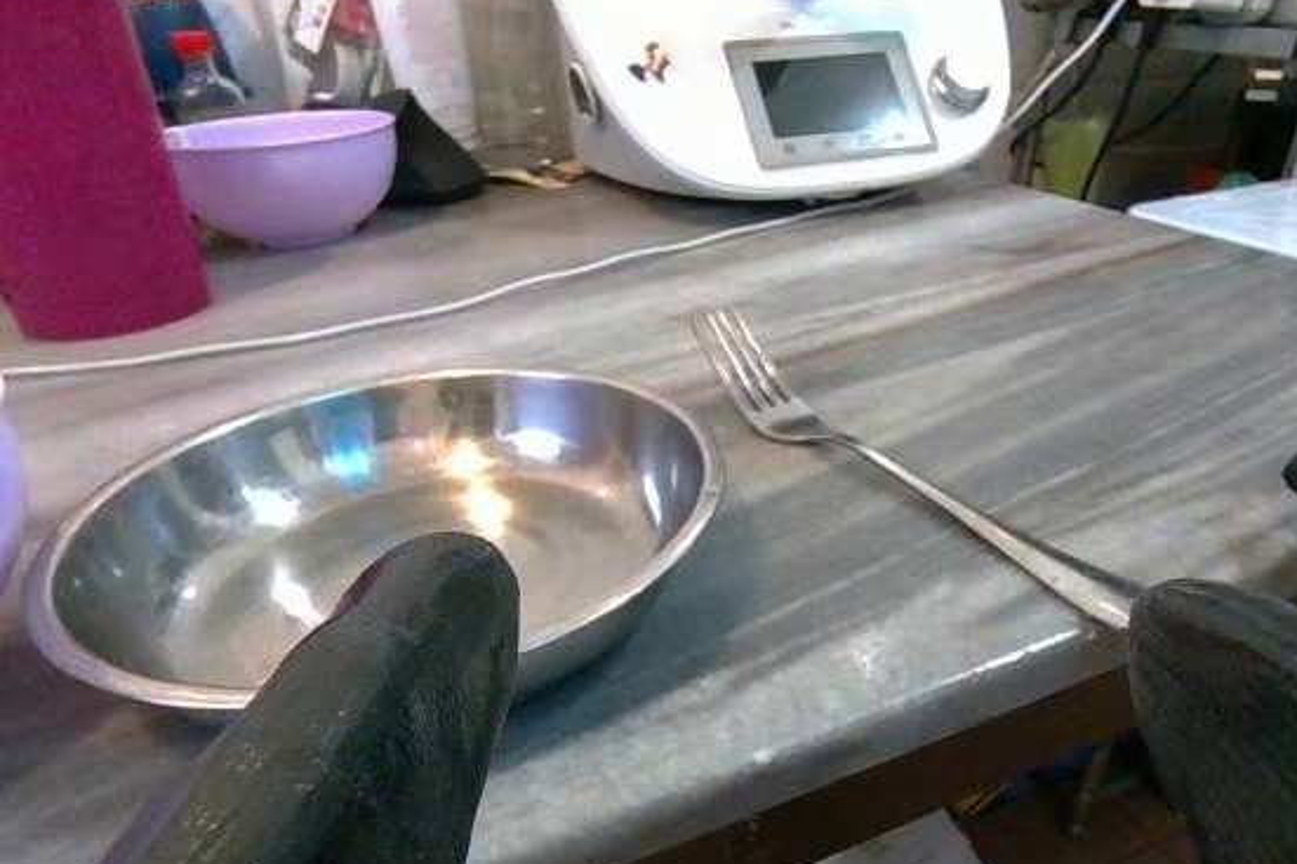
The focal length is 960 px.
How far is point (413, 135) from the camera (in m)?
0.637
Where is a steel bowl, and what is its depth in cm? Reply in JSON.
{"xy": [354, 528], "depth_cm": 27.1}
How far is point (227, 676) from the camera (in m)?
0.220
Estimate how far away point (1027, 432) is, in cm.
33.0
